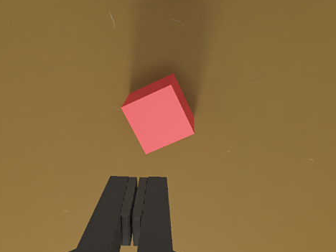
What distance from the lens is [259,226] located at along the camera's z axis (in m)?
0.26

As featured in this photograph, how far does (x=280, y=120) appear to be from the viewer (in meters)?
0.23

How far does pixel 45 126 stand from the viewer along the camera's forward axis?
0.800 feet

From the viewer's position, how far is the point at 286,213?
0.834ft

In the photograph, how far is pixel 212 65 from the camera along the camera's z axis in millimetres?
226

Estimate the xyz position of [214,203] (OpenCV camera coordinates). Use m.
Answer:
(0.030, 0.050, 0.255)

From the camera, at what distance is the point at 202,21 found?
0.718 feet

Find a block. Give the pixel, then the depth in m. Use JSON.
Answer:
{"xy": [159, 114], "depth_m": 0.207}

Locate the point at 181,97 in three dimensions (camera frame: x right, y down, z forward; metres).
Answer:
(0.008, -0.016, 0.221)

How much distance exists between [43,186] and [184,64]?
12.1 centimetres

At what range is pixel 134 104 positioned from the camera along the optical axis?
206 mm

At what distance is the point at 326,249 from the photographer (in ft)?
0.86
